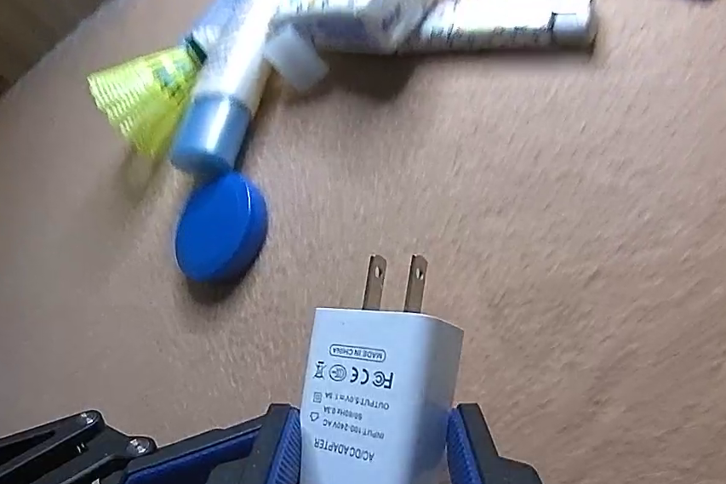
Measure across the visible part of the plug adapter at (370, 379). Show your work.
True size: about 3.6 cm
Edge pixels: (306, 370), (452, 392)
Size in pixels = sqrt((452 - 306)^2 + (392 - 370)^2) = 148 px
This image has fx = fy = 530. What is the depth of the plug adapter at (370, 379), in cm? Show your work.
Distance = focal length * true size / size in pixels = 530 * 3.6 / 148 = 12.9 cm
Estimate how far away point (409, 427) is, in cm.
11.3
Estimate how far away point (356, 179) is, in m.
0.202
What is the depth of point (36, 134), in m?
0.449
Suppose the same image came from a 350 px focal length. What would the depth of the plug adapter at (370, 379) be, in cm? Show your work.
Distance = focal length * true size / size in pixels = 350 * 3.6 / 148 = 8.5 cm
